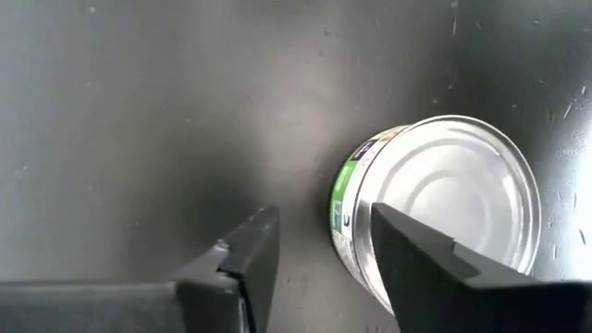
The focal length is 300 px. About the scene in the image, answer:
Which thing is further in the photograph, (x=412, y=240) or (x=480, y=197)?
(x=480, y=197)

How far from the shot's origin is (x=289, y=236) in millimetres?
137

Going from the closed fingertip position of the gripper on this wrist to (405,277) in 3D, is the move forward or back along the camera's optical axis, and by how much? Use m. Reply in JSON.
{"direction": "back", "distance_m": 0.030}

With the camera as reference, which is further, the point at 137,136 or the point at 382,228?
the point at 137,136

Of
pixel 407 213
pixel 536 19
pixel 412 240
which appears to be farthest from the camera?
pixel 536 19

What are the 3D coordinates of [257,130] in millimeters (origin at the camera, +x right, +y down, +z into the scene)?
(-16, -16, 134)

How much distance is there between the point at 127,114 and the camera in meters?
0.12

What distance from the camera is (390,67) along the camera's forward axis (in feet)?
0.48

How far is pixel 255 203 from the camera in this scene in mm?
134

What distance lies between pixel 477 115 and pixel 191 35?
0.483 feet

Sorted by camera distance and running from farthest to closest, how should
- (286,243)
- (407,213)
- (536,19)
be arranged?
(536,19) → (286,243) → (407,213)

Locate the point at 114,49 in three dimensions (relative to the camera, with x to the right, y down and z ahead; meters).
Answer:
(-0.074, -0.048, 0.122)

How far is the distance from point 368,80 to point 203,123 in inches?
3.16

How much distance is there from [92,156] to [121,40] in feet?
0.16

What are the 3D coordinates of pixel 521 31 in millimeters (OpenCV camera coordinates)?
(125, -74, 163)

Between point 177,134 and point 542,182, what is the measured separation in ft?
0.64

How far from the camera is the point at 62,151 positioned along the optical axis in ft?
0.39

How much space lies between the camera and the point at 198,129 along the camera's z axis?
12.9cm

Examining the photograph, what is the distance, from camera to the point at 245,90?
5.23 inches

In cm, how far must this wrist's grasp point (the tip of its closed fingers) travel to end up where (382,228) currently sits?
2.3

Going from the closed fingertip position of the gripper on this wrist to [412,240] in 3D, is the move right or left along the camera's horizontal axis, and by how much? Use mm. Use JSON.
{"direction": "right", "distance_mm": 19}

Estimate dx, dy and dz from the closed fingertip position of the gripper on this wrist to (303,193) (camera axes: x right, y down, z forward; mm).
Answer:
(-6, -6, 29)

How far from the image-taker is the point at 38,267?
0.382 ft

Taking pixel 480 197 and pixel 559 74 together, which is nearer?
pixel 480 197

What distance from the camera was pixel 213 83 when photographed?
13.0cm

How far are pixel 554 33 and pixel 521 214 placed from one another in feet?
0.40

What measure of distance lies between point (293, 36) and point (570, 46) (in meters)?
0.16
